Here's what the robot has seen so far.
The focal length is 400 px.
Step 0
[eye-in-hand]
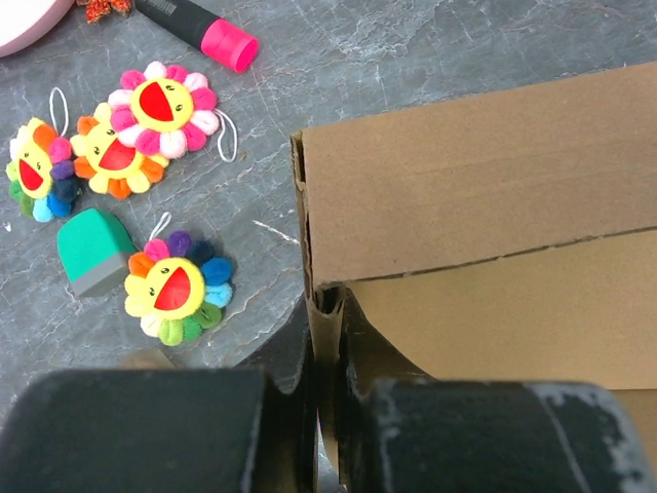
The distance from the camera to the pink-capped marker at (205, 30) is 10.8 inches.
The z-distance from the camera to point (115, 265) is 10.3 inches.
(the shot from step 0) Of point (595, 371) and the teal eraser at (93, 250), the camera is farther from the teal eraser at (93, 250).
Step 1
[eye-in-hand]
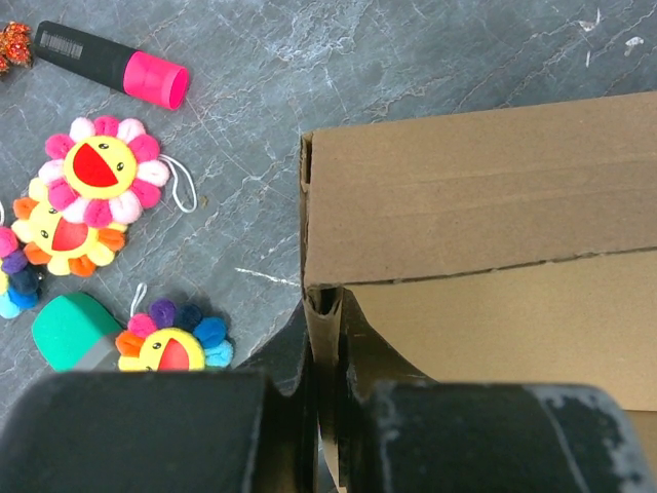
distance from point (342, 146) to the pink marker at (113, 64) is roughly 8.4 inches
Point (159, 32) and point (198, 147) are 3.0 inches apart.
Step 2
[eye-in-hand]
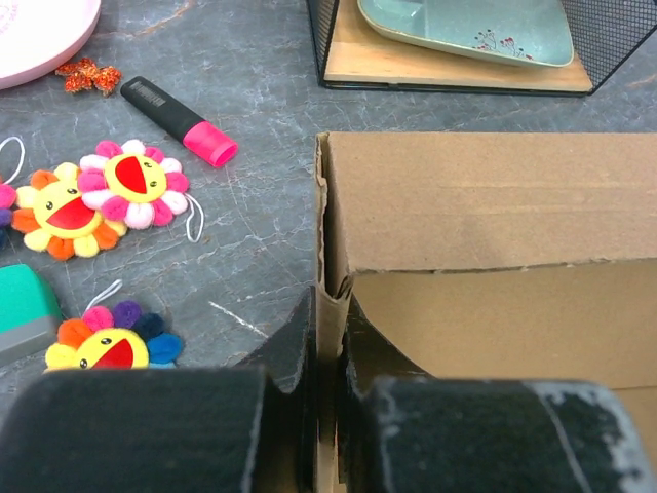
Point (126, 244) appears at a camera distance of 10.9 inches.
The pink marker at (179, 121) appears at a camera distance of 12.1 inches.
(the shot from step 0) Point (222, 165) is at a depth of 11.0 inches.
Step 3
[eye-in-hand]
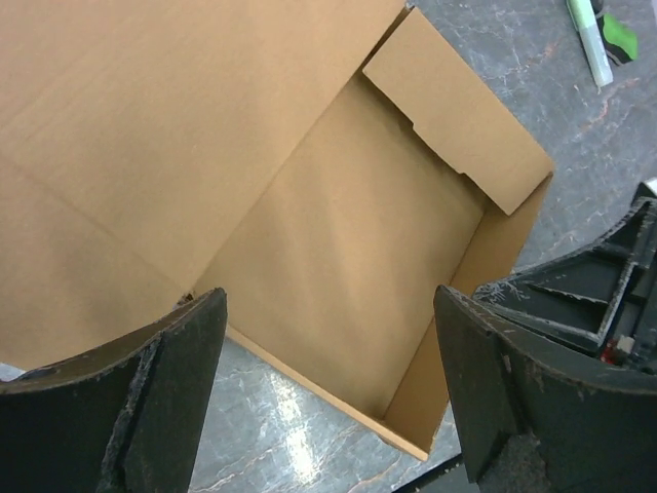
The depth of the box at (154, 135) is 7.4 inches.
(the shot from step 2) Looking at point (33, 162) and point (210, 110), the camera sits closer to point (33, 162).
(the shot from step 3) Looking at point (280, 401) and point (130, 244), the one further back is point (280, 401).
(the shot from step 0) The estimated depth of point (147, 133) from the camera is 10.3 inches.
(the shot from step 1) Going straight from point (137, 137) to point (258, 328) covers 5.5 inches.
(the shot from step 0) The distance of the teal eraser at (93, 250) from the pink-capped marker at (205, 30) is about 6.6 inches.
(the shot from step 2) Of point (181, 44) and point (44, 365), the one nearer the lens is point (44, 365).
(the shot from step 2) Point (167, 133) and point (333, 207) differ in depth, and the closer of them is point (333, 207).
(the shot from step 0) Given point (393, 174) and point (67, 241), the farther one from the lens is point (67, 241).
